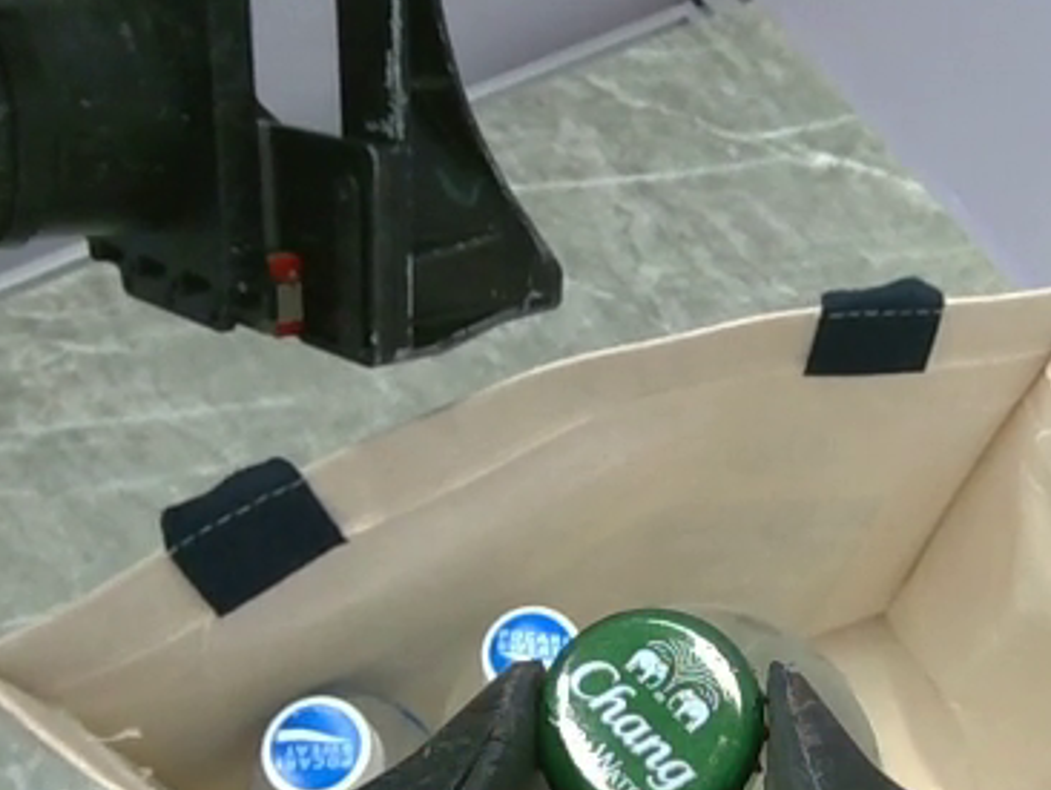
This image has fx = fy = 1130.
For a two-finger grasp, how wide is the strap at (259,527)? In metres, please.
0.036 metres

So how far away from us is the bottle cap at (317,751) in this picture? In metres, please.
0.310 metres

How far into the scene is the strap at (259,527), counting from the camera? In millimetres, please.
286 millimetres

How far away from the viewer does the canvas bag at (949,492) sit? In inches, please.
17.2 inches

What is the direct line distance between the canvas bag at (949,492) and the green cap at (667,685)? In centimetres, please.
32.3 centimetres

